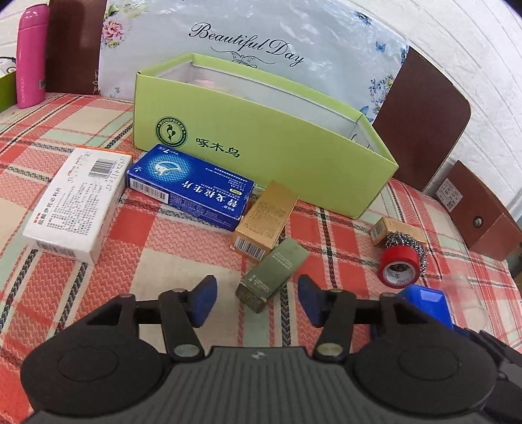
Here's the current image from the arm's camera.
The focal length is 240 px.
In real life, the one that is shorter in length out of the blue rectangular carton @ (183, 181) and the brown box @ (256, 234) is the brown box.
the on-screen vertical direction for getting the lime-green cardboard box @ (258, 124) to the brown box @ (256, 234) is down
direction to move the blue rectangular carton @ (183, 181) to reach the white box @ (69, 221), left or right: left
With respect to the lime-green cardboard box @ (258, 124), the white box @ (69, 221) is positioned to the left in the frame.
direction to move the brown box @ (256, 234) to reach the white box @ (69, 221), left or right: left
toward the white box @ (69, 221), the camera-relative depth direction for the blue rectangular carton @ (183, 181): closer
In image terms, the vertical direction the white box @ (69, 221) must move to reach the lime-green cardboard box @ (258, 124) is up.
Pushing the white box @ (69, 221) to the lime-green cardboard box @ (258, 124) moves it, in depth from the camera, farther
